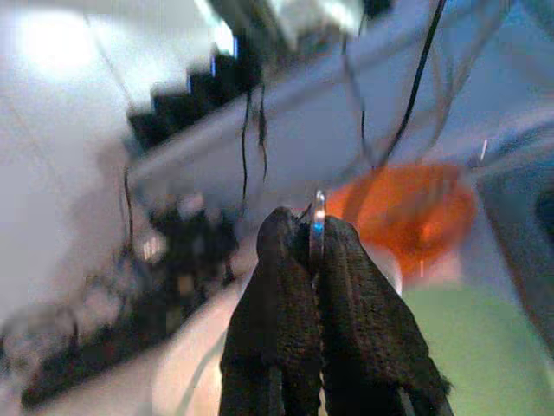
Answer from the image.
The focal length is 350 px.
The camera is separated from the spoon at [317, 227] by 83 mm.
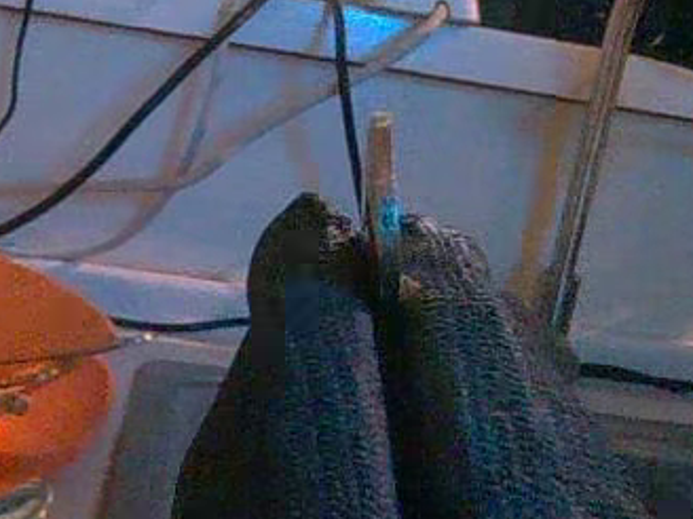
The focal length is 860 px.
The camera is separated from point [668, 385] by 635 mm.
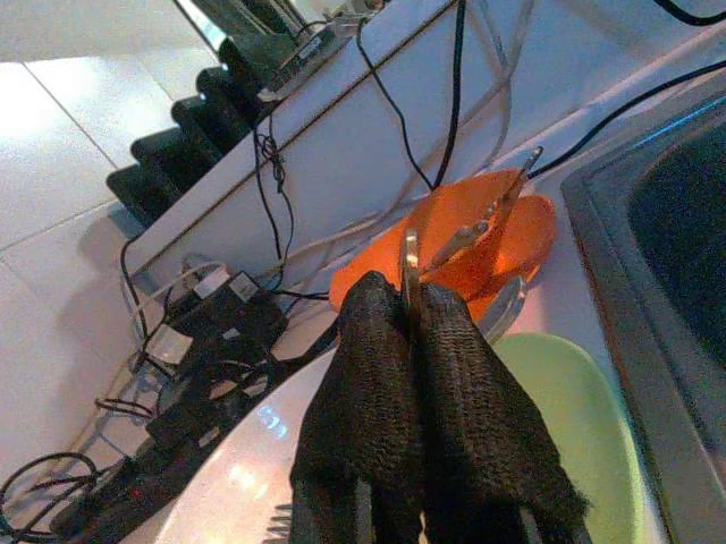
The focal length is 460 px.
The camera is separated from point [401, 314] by 85 mm.
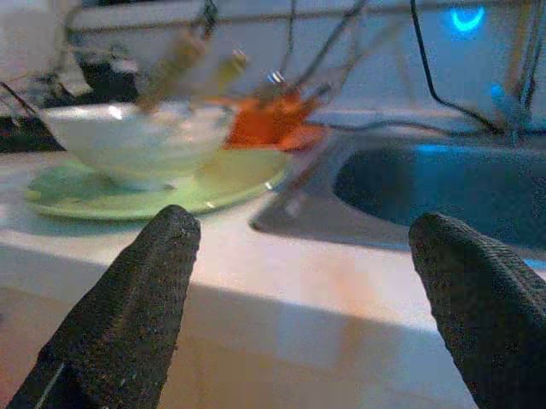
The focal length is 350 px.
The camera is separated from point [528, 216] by 505 mm.
